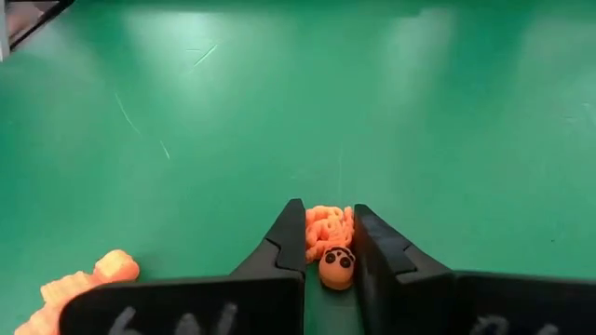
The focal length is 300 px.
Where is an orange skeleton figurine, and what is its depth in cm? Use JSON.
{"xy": [330, 222], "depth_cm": 10.1}
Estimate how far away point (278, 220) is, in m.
0.090
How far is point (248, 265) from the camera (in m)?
0.065
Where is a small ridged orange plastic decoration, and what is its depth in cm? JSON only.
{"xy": [116, 266], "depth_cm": 9.8}
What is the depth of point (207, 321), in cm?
3.8
